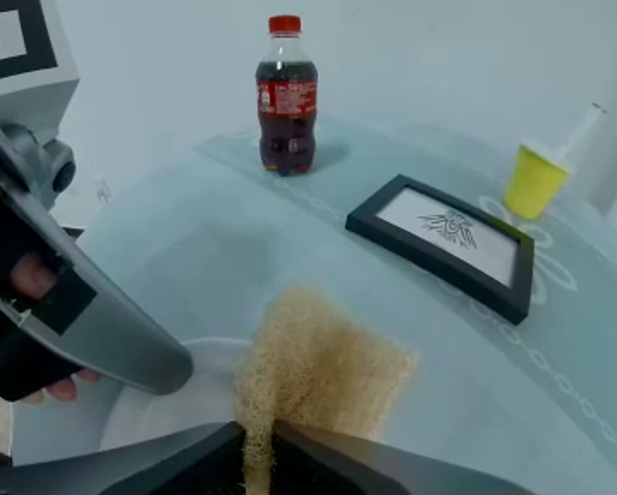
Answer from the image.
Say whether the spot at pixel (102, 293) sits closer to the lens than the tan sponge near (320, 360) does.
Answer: Yes.
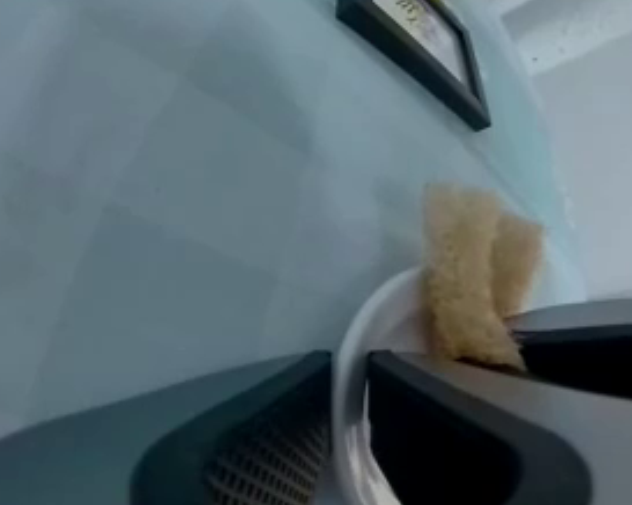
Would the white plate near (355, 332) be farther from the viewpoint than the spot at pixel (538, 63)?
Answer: No.
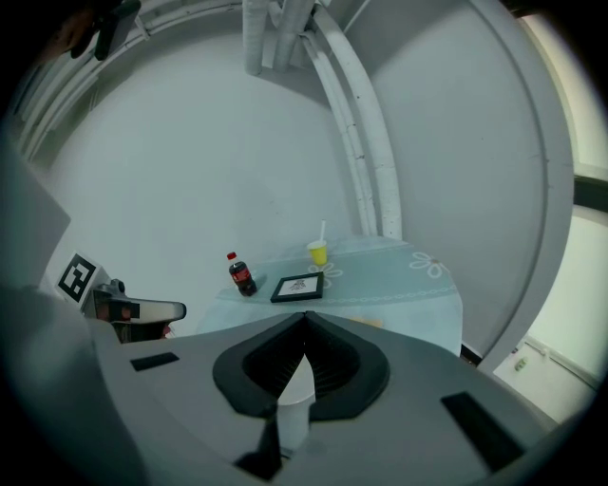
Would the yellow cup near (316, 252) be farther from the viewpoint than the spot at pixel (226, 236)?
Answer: No.
